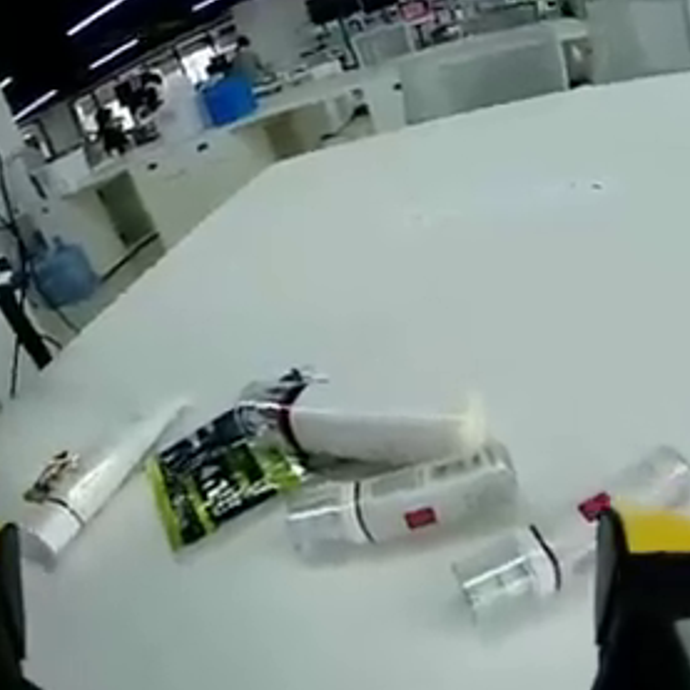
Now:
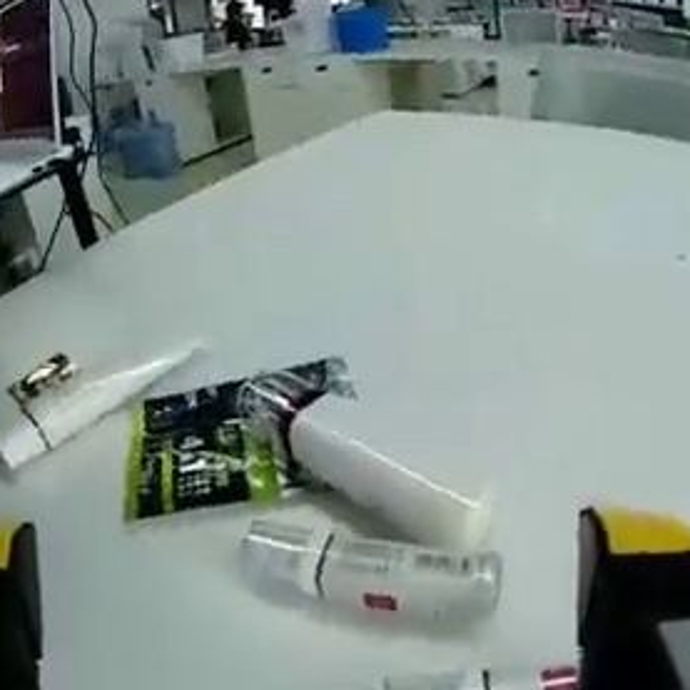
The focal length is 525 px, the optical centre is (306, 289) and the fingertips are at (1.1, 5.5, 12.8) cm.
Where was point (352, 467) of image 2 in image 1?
[353, 430]
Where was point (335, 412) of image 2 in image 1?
[319, 396]
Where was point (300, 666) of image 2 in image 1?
[375, 600]
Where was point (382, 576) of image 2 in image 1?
[412, 494]
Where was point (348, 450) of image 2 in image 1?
[344, 419]
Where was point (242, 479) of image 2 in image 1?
[264, 483]
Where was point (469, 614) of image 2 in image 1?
[496, 501]
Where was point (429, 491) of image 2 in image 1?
[424, 423]
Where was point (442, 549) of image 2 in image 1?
[452, 456]
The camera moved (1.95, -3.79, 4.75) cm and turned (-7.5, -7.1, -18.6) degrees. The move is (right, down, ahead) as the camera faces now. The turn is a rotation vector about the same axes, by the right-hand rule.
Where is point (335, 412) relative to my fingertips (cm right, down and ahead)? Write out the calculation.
Match in image 1: (319, 396)
Lens distortion: small
Corrected for the turn = (319, 396) rotated by (7.5, 7.1, 18.6) degrees = (359, 336)
Disparity in y = 336 − 412 = -76 px
Pixels from centre = 336 − 289 = 47 px
Depth = (focal length × move down − pixels from centre × move ahead) / disparity = (525 × (-3.79) − 47 × 4.75) / (-76) = (-1989.75 − 223.25) / (-76) = -2213 / (-76) = 29.1 cm
Right of the camera = (x − centre x) × depth / focal length = (335 − 306) × 29.1 / 525 = 1.6 cm
Down from the camera = (y − centre y) × depth / focal length = (412 − 289) × 29.1 / 525 = 6.8 cm
From the fingertips = (right, down, depth) − fingertips = (1.6, 6.8, 29.1) − (1.1, 5.5, 12.8) = (0.5, 1.3, 16.3) cm
Would the fingertips close on that exact spot? no
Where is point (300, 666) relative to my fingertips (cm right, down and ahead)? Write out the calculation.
Match in image 1: (375, 600)
Lens distortion: too large to triangulate
Depth by eye ≈ 19.2 cm
Right of the camera ≈ -0.3 cm
Down from the camera ≈ 17.0 cm
From the fingertips = (right, down, depth) − fingertips = (-0.3, 17.0, 19.2) − (1.1, 5.5, 12.8) = (-1.4, 11.5, 6.4) cm
Would the fingertips close on that exact spot? no
